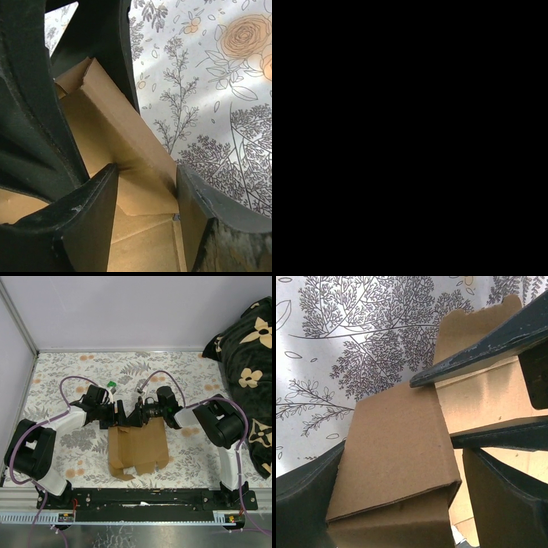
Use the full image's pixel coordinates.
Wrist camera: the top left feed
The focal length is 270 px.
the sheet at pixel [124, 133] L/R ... left
